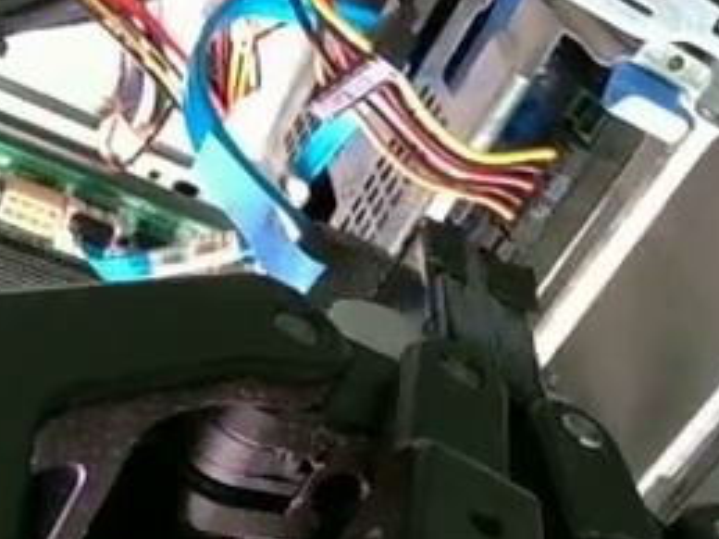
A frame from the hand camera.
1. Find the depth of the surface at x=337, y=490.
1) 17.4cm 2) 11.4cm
2
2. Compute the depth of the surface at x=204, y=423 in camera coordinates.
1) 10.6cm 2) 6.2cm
1
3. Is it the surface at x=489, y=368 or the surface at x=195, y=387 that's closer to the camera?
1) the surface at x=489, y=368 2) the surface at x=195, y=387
2
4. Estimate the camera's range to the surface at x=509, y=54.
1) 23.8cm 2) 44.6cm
1
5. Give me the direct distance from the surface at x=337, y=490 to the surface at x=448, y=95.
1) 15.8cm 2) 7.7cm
1
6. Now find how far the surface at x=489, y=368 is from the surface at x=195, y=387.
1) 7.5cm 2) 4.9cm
2
